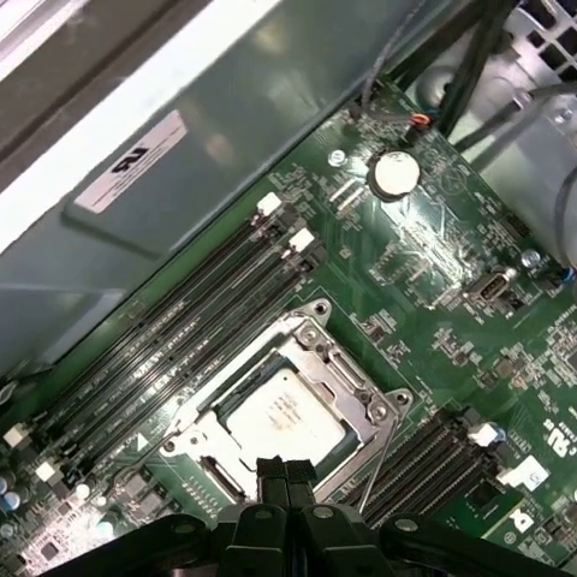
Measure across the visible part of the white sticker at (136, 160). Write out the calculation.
Actual size ≈ 3.0 cm
Endpoints: (85, 208), (182, 119)
Apparent size = sqrt((182 - 85)^2 + (208 - 119)^2) = 132 px
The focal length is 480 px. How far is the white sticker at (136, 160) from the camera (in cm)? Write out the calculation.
Depth = focal length * actual size / apparent size = 480 * 3.0 / 132 = 10.9 cm
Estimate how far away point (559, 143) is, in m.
0.233
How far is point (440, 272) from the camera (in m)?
0.219
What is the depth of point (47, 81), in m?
0.070
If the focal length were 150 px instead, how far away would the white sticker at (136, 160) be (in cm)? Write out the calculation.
Depth = focal length * actual size / apparent size = 150 * 3.0 / 132 = 3.4 cm
